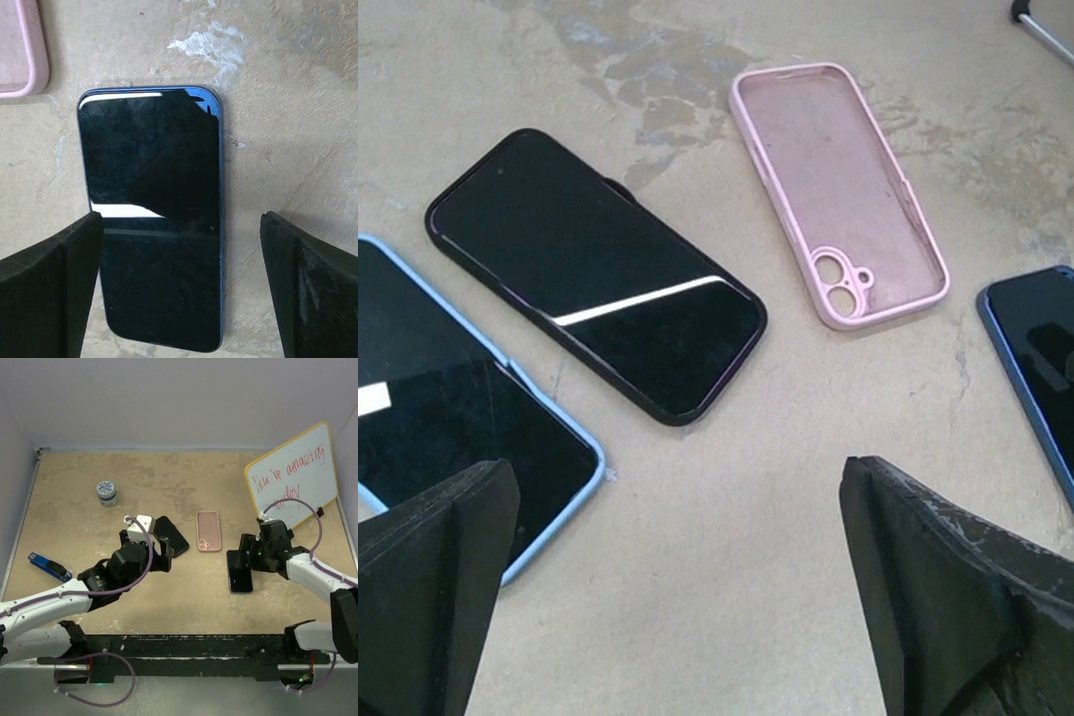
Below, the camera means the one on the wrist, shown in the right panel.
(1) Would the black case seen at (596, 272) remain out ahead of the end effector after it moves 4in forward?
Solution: Yes.
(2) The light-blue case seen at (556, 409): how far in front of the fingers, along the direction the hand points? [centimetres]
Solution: Around 8.2cm.
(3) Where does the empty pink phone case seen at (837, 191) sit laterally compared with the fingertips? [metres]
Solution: Right by 0.073m.
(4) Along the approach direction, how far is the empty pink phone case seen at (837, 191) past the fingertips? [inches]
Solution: Around 8.4in.
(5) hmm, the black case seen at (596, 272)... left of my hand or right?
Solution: Left.
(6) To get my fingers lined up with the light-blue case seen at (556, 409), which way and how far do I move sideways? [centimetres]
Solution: Left by 5.8cm.
